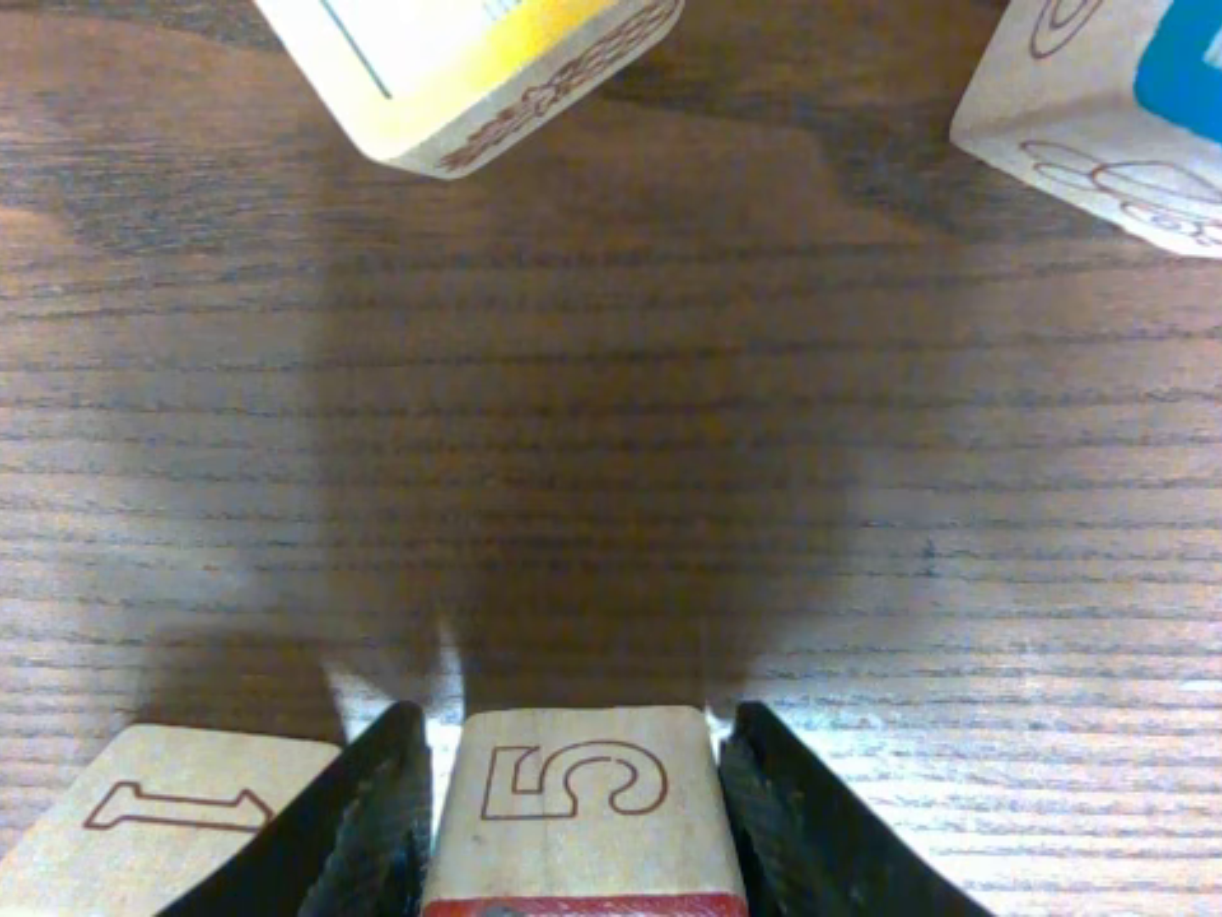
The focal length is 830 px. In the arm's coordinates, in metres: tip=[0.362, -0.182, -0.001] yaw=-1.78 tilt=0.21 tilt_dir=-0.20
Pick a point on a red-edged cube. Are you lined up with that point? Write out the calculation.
Red-edged cube: at (576, 790)
Going straight down, the gripper lands at: (560, 752)
Gap right in the image ~ 0.002 m
Gap up in the image ~ 0.005 m (measured parallel to the ground, though from here the point appears below the landing spot)
Image right, in the arm's axes = (cos(yaw), sin(yaw)) = (cos(-1.78), sin(-1.78)) = (-0.208, -0.978)
Image up, in the arm's axes = (-sin(yaw), cos(yaw)) = (0.978, -0.208)
Move = gap right * image right + gap up * image up = 0.002 * (-0.208, -0.978) + 0.005 * (0.978, -0.208) = (0.004, -0.003) m
Target = tip + move = (0.362, -0.182) + (0.004, -0.003) = (0.366, -0.185) m
Length of the move = sqrt(0.004**2 + (-0.003)**2) = 0.005 m
Lined up (within 0.02 m)? 0.005 < 0.02, so yes
